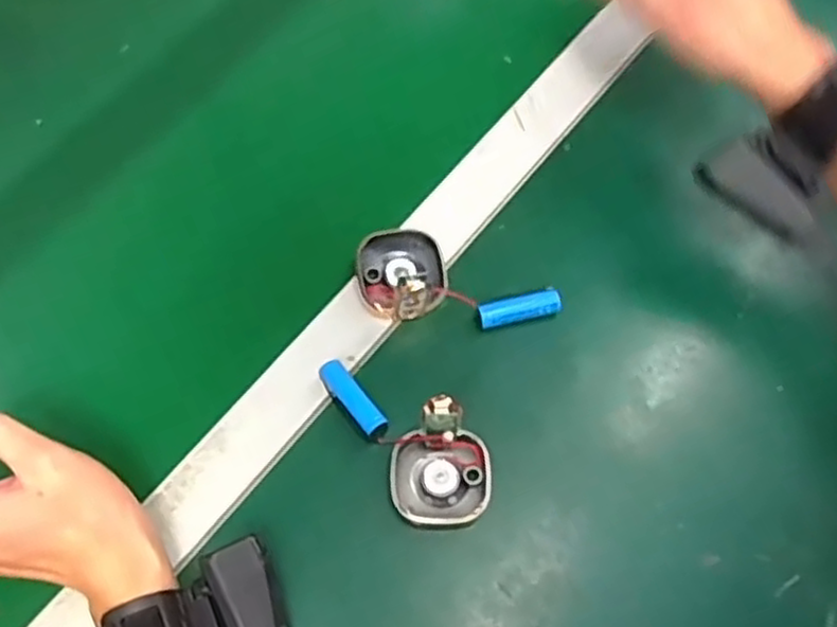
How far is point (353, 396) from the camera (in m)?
0.439
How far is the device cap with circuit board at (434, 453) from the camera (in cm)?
42.2
